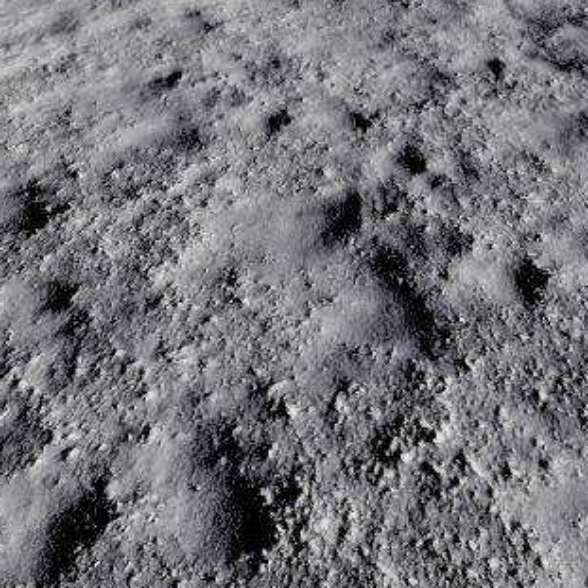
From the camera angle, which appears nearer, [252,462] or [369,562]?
[369,562]

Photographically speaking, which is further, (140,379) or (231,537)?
(140,379)

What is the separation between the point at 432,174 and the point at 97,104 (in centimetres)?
448

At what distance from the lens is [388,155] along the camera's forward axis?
23.9 ft

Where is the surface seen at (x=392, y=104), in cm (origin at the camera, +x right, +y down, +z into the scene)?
(137, -252, 848)

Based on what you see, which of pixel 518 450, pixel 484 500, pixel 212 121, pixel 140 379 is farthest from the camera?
pixel 212 121

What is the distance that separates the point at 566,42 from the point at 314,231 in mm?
7664

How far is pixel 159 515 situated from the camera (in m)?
3.66

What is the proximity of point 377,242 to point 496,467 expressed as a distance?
2707 millimetres

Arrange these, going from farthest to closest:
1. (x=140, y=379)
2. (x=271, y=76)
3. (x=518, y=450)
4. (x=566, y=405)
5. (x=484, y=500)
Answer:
1. (x=271, y=76)
2. (x=140, y=379)
3. (x=566, y=405)
4. (x=518, y=450)
5. (x=484, y=500)

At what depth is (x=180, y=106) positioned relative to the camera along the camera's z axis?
331 inches

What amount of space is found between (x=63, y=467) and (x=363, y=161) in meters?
4.78

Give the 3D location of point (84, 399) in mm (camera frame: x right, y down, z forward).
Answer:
(-1510, 791, 4447)

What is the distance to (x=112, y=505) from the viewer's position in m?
3.74

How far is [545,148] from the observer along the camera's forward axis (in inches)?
294

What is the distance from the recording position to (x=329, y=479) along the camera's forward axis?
377cm

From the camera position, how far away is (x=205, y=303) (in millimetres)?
5244

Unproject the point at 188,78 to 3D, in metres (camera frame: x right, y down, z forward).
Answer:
(-1.46, -2.99, 9.09)

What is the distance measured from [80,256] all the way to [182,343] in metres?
1.59

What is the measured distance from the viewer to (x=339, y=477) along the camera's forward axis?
378 cm

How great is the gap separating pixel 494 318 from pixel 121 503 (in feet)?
10.5

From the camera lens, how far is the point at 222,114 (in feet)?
27.0

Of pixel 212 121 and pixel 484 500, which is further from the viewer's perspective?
pixel 212 121
